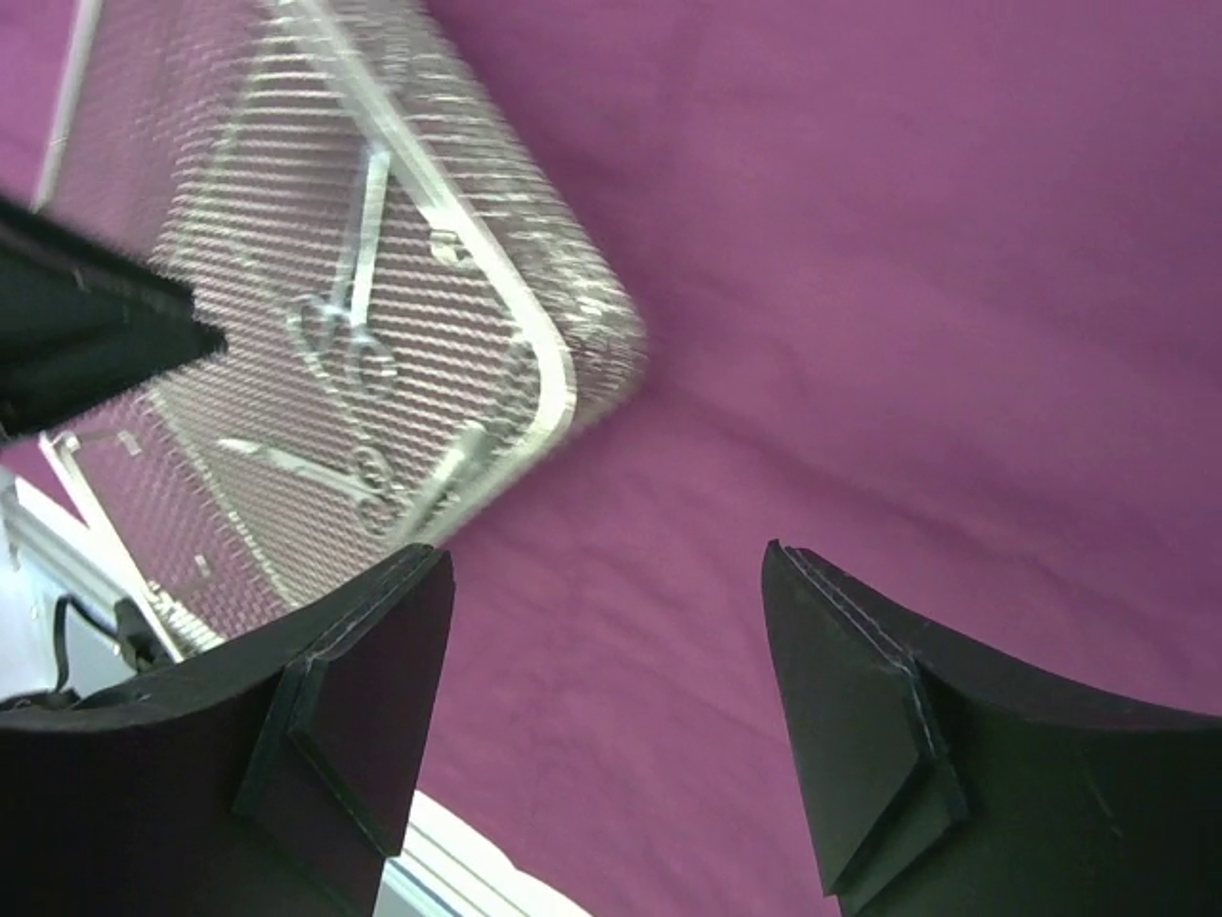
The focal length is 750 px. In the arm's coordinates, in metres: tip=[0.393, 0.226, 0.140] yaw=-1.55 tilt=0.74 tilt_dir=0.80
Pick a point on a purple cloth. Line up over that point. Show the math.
Purple cloth: at (909, 234)
Where the gripper would land: (801, 398)
Offset right in the picture: about 0.027 m
Offset up in the picture: about 0.053 m
Picture right, in the arm's axes = (cos(yaw), sin(yaw)) = (cos(-1.55), sin(-1.55)) = (0.021, -1.000)
Picture up, in the arm's axes = (-sin(yaw), cos(yaw)) = (1.000, 0.021)
Move = offset right * picture right + offset up * picture up = 0.027 * (0.021, -1.000) + 0.053 * (1.000, 0.021) = (0.054, -0.026) m
Target = tip + move = (0.393, 0.226) + (0.054, -0.026) = (0.447, 0.200) m
Length of the move = sqrt(0.054^2 + (-0.026)^2) = 0.060 m
Already lined up (within 0.02 m)? 0.060 >= 0.02, so no
